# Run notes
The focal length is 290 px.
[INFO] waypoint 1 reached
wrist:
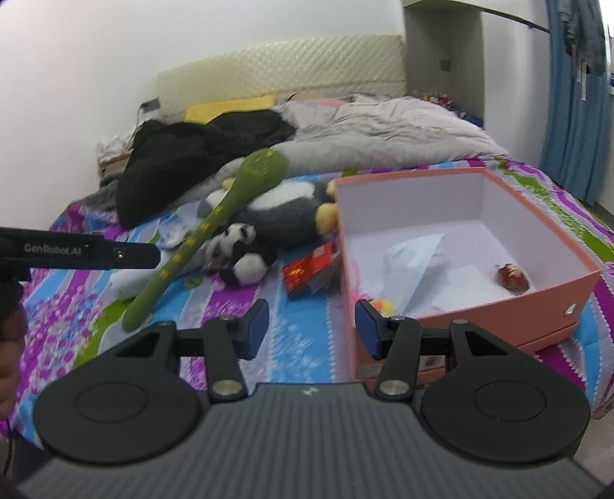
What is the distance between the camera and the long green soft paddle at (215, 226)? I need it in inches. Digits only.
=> 19.2
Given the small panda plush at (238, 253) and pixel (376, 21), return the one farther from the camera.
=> pixel (376, 21)
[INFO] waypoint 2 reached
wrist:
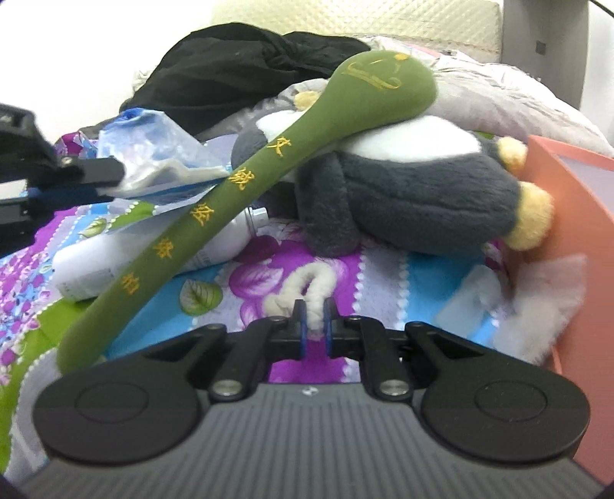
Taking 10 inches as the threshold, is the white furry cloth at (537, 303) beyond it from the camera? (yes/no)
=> no
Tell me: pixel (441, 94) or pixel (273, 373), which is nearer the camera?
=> pixel (273, 373)
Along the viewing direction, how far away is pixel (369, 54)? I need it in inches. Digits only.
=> 9.3
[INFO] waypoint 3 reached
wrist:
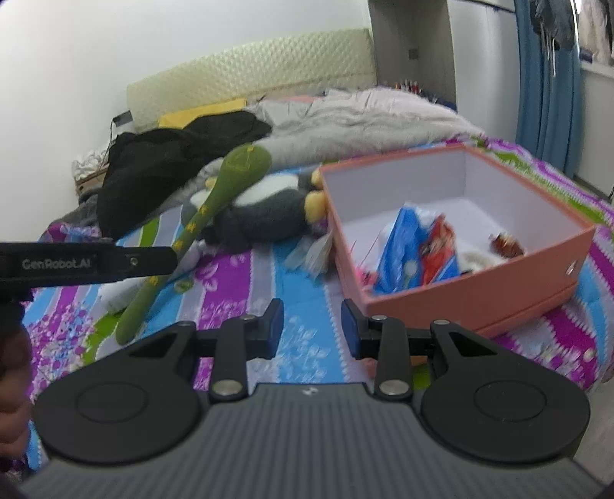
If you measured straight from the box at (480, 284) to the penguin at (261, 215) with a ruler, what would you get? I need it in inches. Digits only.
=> 13.6
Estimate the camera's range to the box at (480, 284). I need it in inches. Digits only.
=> 8.6
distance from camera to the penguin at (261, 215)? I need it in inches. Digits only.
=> 18.2
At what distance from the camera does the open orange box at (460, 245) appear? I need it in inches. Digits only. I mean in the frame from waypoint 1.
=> 18.6
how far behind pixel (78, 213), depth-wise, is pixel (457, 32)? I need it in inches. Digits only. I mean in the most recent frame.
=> 20.7
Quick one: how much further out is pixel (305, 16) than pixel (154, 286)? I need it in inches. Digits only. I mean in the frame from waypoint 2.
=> 44.5
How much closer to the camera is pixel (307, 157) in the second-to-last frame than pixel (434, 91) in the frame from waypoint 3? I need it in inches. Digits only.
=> 63.2
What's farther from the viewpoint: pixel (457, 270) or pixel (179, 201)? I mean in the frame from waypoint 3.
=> pixel (179, 201)
